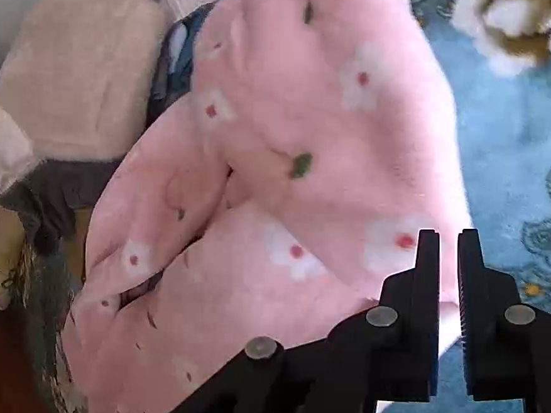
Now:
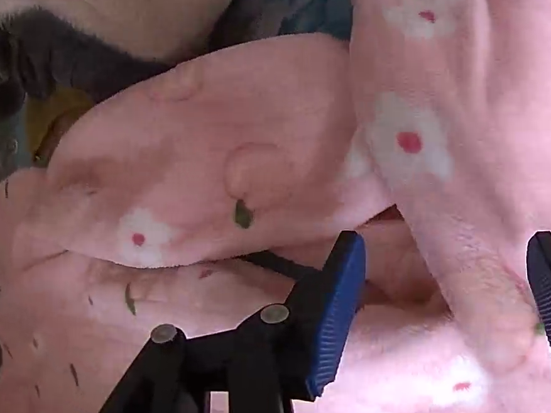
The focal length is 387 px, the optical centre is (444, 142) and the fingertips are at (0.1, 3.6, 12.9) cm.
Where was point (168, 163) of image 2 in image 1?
[136, 207]
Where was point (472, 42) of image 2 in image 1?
[232, 44]
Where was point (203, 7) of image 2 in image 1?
[128, 115]
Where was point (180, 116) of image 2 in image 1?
[135, 178]
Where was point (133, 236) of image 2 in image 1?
[130, 259]
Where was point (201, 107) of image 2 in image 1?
[144, 166]
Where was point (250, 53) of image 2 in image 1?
[158, 122]
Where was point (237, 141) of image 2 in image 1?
[164, 175]
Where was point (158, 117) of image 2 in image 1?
[126, 185]
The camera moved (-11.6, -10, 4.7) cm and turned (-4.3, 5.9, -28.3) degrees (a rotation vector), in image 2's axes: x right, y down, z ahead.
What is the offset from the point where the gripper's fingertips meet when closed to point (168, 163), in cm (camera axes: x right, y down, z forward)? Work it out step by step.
In image 1: (136, 207)
Lens distortion: too large to triangulate
Depth ≈ 14.6 cm
Right of the camera ≈ -12.8 cm
Down from the camera ≈ 1.0 cm
Offset = (right, down, depth) - fingertips = (-12.8, 1.0, 14.6) - (0.1, 3.6, 12.9) = (-12.9, -2.6, 1.7) cm
Would the fingertips close on that exact spot? no
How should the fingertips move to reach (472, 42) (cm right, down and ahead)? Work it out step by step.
In image 1: (232, 44)
Lens distortion: too large to triangulate
Depth ≈ 15.2 cm
Right of the camera = (x - centre x) * depth / focal length = (472 - 444) * 15.2 / 387 = 1.1 cm
Down from the camera = (y - centre y) * depth / focal length = (42 - 142) * 15.2 / 387 = -3.9 cm
Offset = (right, down, depth) - fingertips = (1.1, -3.9, 15.2) - (0.1, 3.6, 12.9) = (1.0, -7.5, 2.3) cm
Would the fingertips close on that exact spot? no
